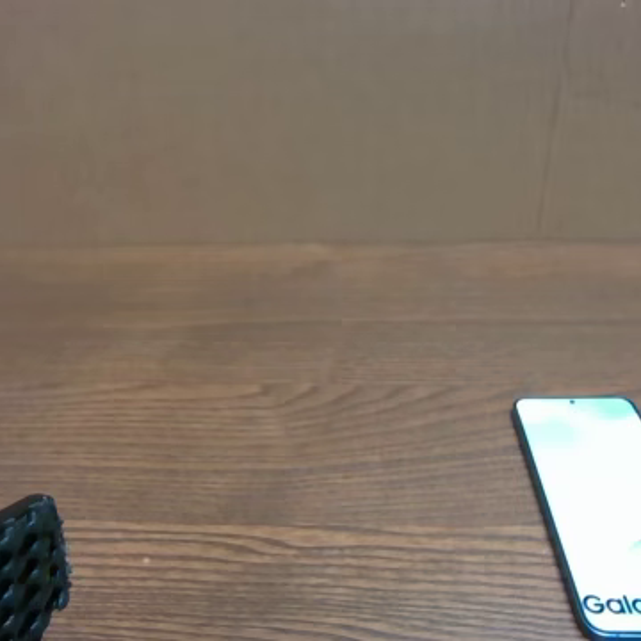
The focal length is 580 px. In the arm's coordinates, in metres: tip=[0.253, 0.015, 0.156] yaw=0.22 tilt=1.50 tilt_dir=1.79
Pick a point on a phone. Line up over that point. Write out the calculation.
Phone: at (600, 469)
Where the gripper would land: below the image
Gap right in the image ≈ 0.140 m
Gap up in the image ≈ 0.168 m
Image right, in the arm's axes = (cos(yaw), sin(yaw)) = (cos(0.22), sin(0.22)) = (0.976, 0.218)
Image up, in the arm's axes = (-sin(yaw), cos(yaw)) = (-0.218, 0.976)
Move = gap right · image right + gap up · image up = 0.140 · (0.976, 0.218) + 0.168 · (-0.218, 0.976) = (0.100, 0.194) m
New position = tip + move = (0.253, 0.015) + (0.100, 0.194) = (0.353, 0.209) m
Length of the move = √(0.100² + 0.194²) = 0.218 m
Already lined up (within 0.02 m)? 0.218 ≥ 0.02, so no
